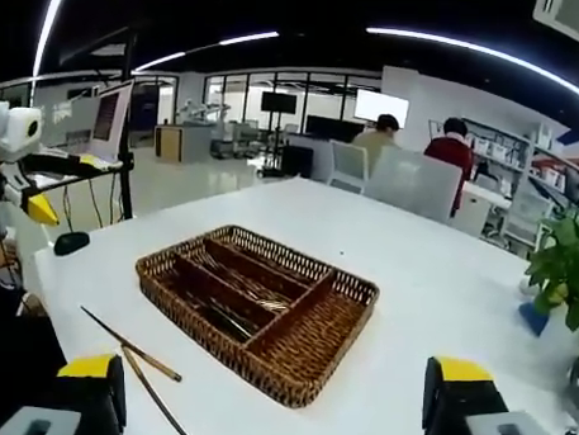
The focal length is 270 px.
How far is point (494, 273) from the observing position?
0.67 metres

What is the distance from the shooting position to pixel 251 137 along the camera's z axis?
5.22 meters

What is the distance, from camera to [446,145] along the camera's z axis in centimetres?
182.8

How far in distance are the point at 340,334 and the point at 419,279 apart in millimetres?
312

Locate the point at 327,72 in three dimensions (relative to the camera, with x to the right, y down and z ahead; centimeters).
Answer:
(84.5, -308.0, 507.0)

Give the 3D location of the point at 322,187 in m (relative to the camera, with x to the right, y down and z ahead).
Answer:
(0.154, -0.143, 1.239)

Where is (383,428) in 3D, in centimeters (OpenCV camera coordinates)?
(12.1, 24.9, 23.5)

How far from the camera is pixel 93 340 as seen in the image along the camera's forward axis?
0.892 ft

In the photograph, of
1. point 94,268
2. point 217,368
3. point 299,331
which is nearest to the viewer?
point 217,368

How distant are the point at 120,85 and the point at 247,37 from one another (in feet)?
14.28

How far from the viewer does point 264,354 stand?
32.2 cm

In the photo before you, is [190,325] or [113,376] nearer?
[113,376]

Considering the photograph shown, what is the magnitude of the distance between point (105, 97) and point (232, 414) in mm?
961

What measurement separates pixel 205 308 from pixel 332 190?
91.8 cm

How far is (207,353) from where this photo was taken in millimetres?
316

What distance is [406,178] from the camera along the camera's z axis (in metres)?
1.20

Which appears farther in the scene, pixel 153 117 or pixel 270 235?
pixel 153 117

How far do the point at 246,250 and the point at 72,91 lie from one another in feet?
20.79

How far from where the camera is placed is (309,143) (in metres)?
4.47

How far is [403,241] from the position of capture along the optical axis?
78.0 cm

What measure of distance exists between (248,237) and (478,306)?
1.877 ft

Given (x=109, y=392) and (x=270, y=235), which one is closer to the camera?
(x=109, y=392)

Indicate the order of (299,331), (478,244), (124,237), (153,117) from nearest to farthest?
(299,331) < (124,237) < (478,244) < (153,117)
